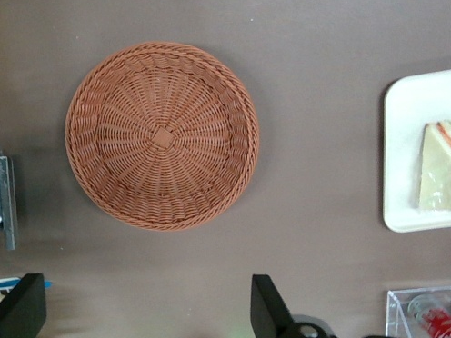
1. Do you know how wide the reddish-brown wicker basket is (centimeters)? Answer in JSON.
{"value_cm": 29.0}
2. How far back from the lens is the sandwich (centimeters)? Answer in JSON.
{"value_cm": 58.9}
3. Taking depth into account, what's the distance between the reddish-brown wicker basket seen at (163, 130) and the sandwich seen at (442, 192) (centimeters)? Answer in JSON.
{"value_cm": 48.0}
